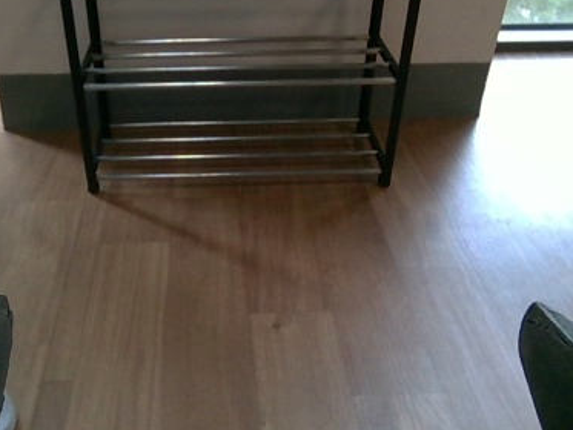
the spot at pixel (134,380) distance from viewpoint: 69.6 cm
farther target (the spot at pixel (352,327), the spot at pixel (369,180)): the spot at pixel (369,180)
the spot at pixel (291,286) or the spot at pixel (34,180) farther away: the spot at pixel (34,180)
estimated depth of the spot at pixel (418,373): 73.8 cm
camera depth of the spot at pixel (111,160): 104.0 cm
